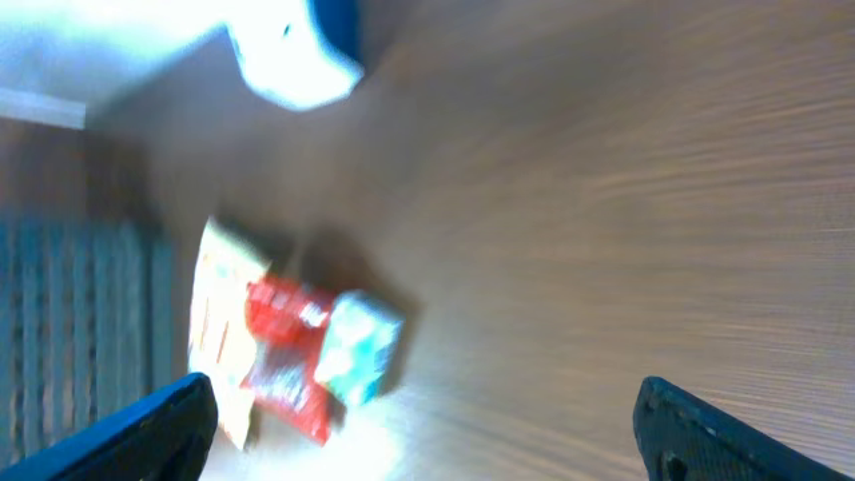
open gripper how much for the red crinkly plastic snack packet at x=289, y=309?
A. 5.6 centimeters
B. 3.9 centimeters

A

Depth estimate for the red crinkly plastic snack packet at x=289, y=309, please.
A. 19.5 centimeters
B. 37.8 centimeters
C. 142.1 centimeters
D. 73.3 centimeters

B

